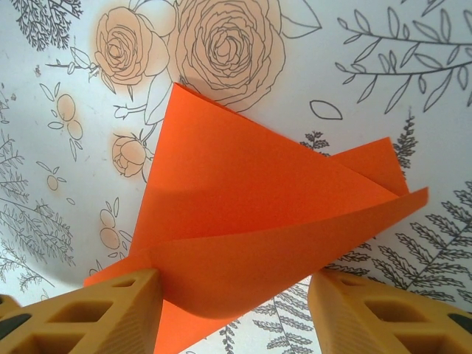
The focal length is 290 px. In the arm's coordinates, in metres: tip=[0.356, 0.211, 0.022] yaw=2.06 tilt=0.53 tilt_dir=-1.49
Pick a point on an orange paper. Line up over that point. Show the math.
Orange paper: pixel (246, 212)
Going straight down, the gripper lands at: (238, 282)
Offset right in the image ≈ -0.001 m
Offset up in the image ≈ 0.022 m
Image right, in the arm's axes = (cos(yaw), sin(yaw)) = (cos(2.06), sin(2.06)) = (-0.470, 0.883)
Image up, in the arm's axes = (-sin(yaw), cos(yaw)) = (-0.883, -0.470)
Move = offset right · image right + offset up · image up = -0.001 · (-0.470, 0.883) + 0.022 · (-0.883, -0.470) = (-0.019, -0.011) m
New position = tip + move = (0.356, 0.211) + (-0.019, -0.011) = (0.337, 0.200) m
Distance to move = √((-0.019)² + (-0.011)²) = 0.022 m
Lined up before moving (within 0.02 m)? 0.022 ≥ 0.02, so no
